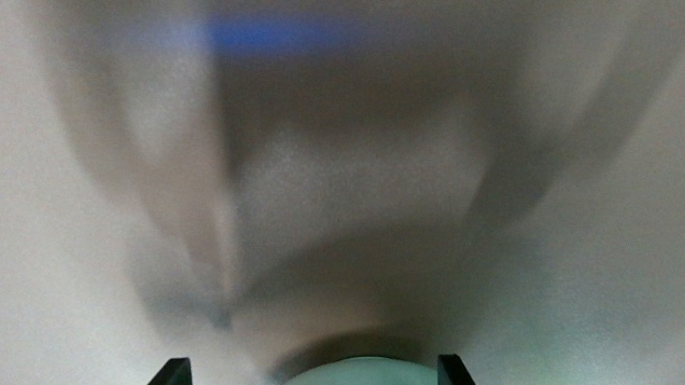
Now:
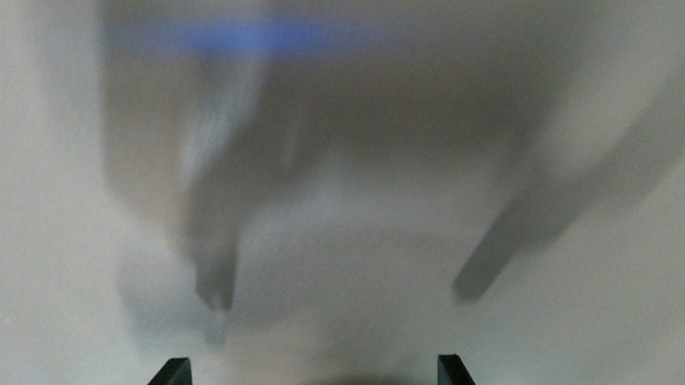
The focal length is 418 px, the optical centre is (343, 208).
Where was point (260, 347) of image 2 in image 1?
[244, 239]
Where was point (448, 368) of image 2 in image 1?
on the gripper
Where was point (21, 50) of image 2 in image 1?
out of view
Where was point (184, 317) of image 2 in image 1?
[140, 208]
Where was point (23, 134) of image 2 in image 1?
out of view
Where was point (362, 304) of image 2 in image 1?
[349, 148]
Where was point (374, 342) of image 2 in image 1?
[381, 208]
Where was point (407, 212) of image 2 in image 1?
out of view
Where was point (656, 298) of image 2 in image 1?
out of view
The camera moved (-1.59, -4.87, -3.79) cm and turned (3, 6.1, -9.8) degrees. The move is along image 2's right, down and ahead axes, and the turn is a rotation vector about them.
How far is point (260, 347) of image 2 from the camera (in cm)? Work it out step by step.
In image 1: (244, 239)
Lens distortion: small
Without the rotation = (244, 239) rotated by (-3, -6.1, 9.8) degrees = (189, 241)
Disparity in y = 241 − 347 = -106 px
Pixels from centre = 241 − 208 = 33 px
Depth = (focal length × move down − pixels from centre × move ahead) ÷ disparity = (418 × (-4.87) − 33 × (-3.79)) ÷ (-106) = (-2035.66 − (-125.07)) ÷ (-106) = -1910.59 ÷ (-106) = 18.0 cm
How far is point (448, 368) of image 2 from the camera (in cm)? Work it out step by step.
In image 1: it moves with the camera, so can't triangulate
Depth ≈ 13.6 cm
